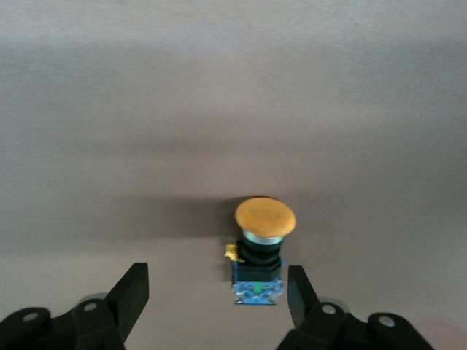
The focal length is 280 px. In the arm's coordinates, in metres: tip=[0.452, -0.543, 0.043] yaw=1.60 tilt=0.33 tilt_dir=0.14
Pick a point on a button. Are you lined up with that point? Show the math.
Button: pixel (263, 251)
Going straight down, the gripper lands at: (218, 233)
Offset right in the image ~ 0.029 m
Offset up in the image ~ 0.004 m
Image right, in the arm's axes = (cos(yaw), sin(yaw)) = (cos(1.60), sin(1.60)) = (-0.029, 1.000)
Image up, in the arm's axes = (-sin(yaw), cos(yaw)) = (-1.000, -0.029)
Move = offset right * image right + offset up * image up = 0.029 * (-0.029, 1.000) + 0.004 * (-1.000, -0.029) = (-0.005, 0.029) m
Target = tip + move = (0.452, -0.543) + (-0.005, 0.029) = (0.447, -0.514) m
Distance to move = sqrt((-0.005)**2 + 0.029**2) = 0.029 m
Lined up (within 0.02 m)? 0.029 >= 0.02, so no
